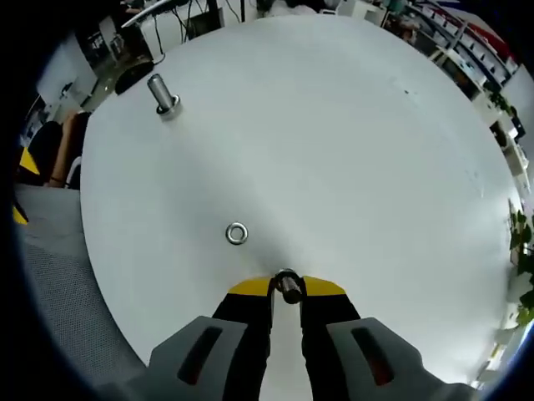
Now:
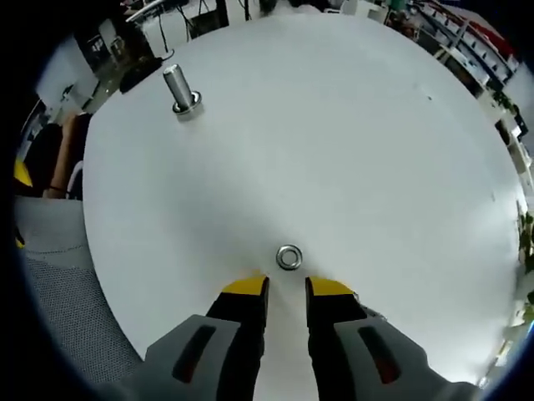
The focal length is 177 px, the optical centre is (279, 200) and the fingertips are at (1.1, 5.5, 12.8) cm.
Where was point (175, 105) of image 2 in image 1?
[159, 107]
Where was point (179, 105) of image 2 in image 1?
[162, 107]
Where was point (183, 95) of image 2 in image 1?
[164, 98]
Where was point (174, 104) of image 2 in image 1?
[158, 106]
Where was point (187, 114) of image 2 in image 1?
[168, 114]
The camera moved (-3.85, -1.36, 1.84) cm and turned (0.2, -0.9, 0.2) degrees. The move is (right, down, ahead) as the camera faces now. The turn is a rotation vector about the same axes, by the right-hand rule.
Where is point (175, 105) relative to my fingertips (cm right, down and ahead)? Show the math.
Same point in image 1: (159, 107)
Lens distortion: too large to triangulate
Depth ≈ 15.5 cm
Right of the camera ≈ -11.9 cm
Down from the camera ≈ -10.9 cm
From the fingertips = (right, down, depth) − fingertips = (-11.9, -10.9, 15.5) − (1.1, 5.5, 12.8) = (-13.0, -16.4, 2.7) cm
Is that point where the fingertips would close? no
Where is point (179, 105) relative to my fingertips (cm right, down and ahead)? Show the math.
Same point in image 1: (162, 107)
Lens distortion: too large to triangulate
Depth ≈ 14.9 cm
Right of the camera ≈ -10.8 cm
Down from the camera ≈ -10.3 cm
From the fingertips = (right, down, depth) − fingertips = (-10.8, -10.3, 14.9) − (1.1, 5.5, 12.8) = (-11.9, -15.8, 2.1) cm
Is that point where the fingertips would close? no
